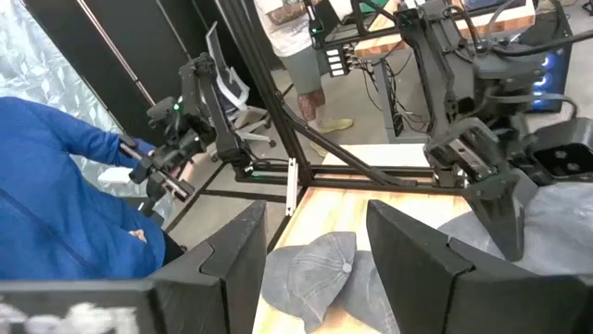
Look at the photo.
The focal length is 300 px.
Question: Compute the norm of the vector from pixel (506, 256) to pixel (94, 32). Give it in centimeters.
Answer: 293.4

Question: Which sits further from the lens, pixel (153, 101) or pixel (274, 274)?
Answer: pixel (153, 101)

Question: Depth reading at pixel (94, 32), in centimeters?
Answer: 234.0

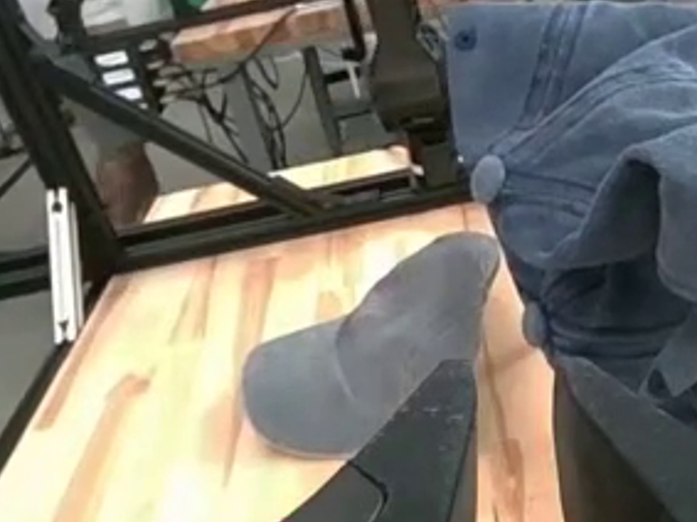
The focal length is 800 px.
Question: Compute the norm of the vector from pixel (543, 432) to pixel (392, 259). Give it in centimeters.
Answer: 29.3

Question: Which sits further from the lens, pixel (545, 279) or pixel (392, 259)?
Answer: pixel (392, 259)

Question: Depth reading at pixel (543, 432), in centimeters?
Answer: 51.3

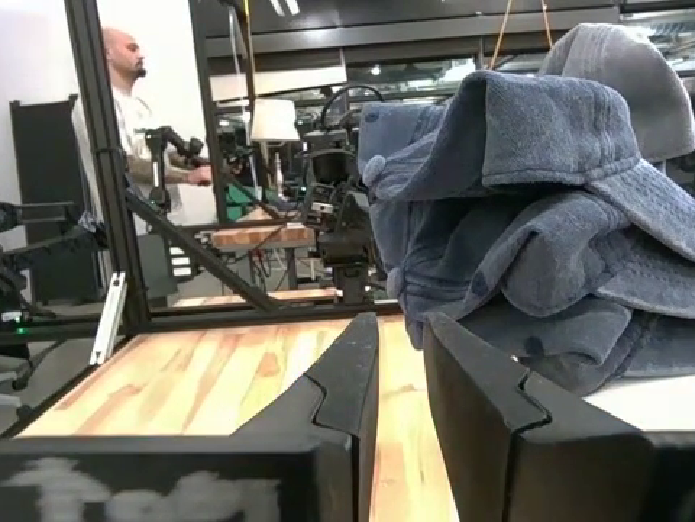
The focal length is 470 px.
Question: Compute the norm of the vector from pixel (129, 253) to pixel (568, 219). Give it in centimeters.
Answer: 73.9

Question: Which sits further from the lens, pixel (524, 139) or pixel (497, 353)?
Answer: pixel (524, 139)

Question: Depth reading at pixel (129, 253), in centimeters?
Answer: 76.9

